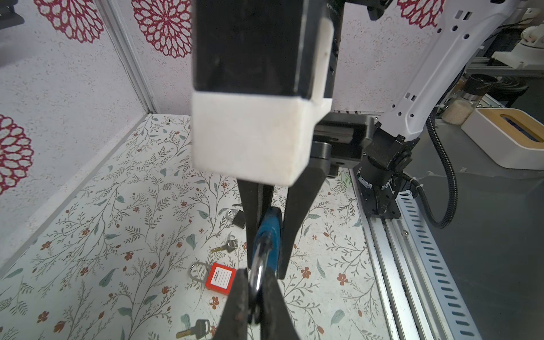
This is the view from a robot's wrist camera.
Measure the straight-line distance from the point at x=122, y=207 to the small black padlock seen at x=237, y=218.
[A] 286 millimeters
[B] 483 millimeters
A
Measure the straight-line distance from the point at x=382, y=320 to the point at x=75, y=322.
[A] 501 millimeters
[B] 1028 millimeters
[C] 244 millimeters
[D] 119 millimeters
A
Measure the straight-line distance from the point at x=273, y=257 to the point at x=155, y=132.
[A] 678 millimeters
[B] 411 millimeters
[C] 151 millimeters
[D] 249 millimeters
A
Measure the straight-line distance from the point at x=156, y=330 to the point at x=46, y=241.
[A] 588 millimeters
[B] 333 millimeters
B
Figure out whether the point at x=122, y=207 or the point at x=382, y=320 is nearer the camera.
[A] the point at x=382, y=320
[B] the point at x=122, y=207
A
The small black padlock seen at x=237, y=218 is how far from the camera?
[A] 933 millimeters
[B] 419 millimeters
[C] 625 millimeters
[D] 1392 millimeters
B
